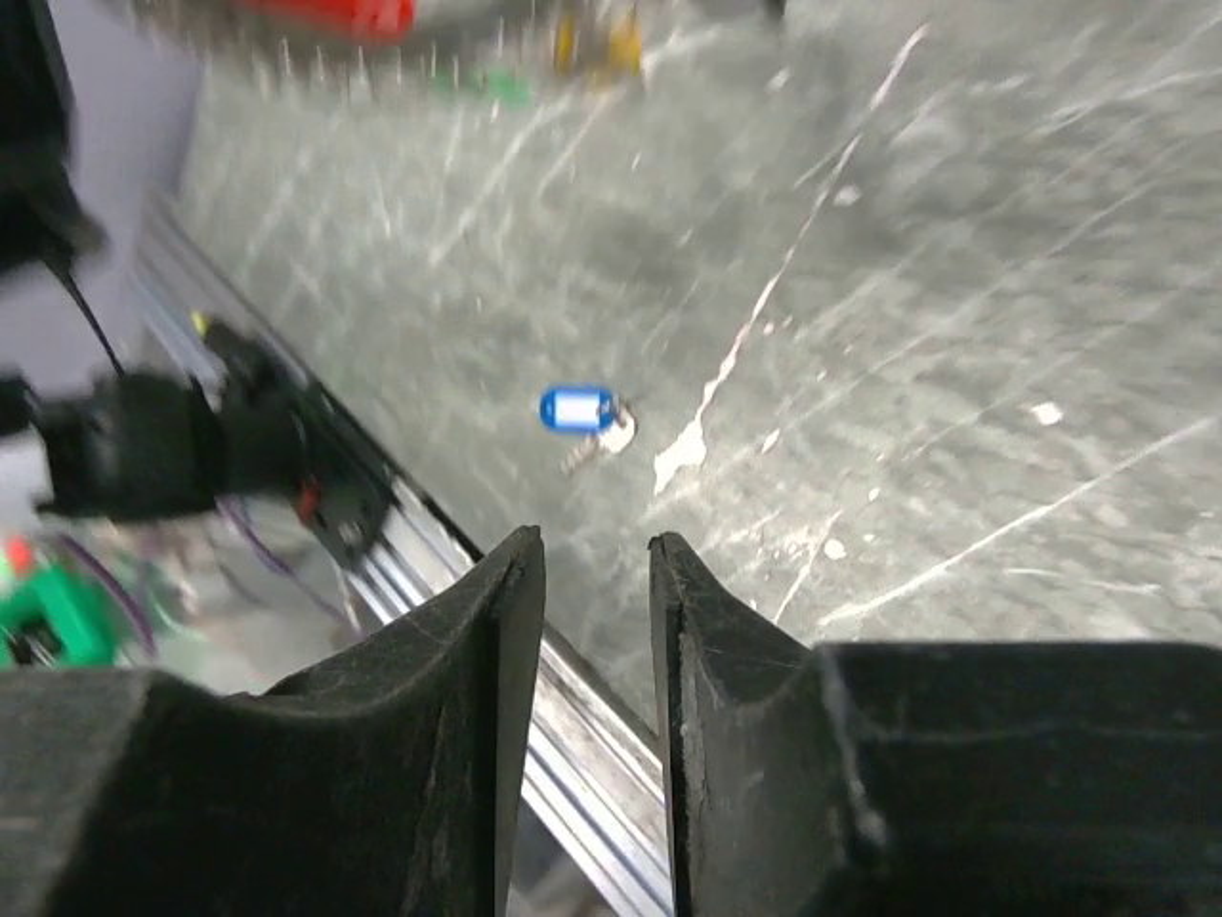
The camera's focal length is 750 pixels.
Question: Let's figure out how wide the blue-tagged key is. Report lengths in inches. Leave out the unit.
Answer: 0.9

